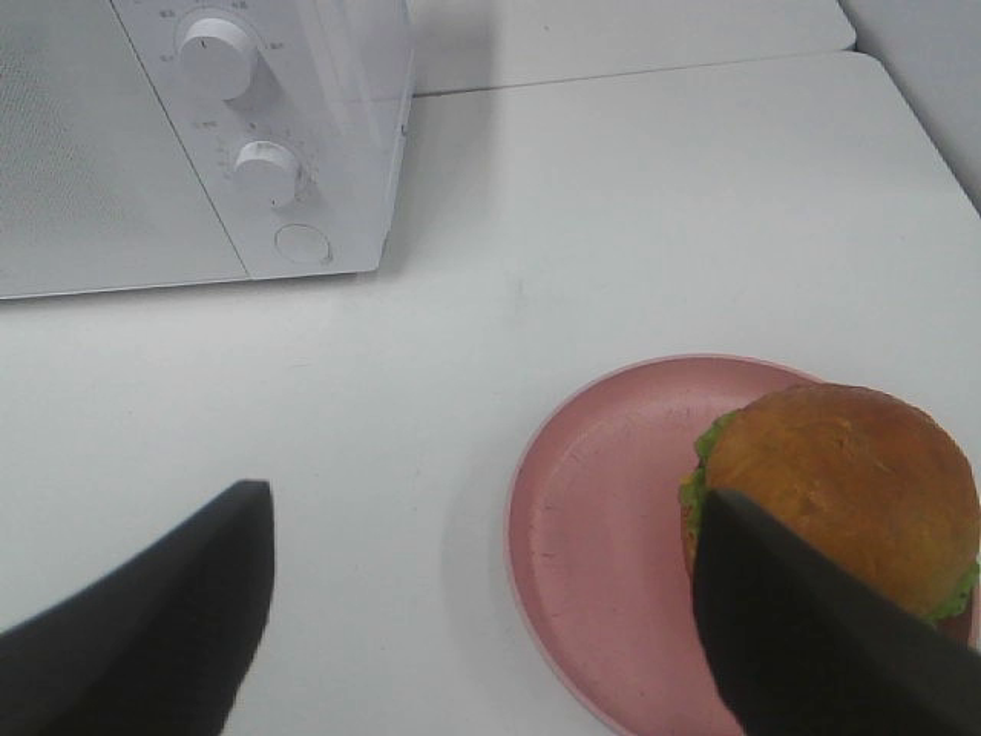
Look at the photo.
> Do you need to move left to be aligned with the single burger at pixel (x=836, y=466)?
No
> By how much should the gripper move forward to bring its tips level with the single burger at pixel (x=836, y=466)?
146 mm
